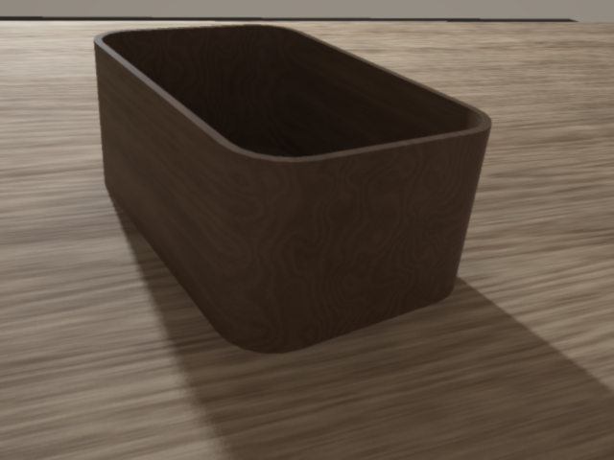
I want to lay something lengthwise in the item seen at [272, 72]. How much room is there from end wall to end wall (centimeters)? 14.9
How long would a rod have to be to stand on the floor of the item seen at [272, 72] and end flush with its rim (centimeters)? 6.2
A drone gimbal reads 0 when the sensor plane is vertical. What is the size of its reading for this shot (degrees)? 29
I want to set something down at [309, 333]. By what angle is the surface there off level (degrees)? 90
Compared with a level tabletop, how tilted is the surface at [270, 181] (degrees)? 90
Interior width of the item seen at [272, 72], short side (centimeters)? 9.2
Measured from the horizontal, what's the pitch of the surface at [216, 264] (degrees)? 90
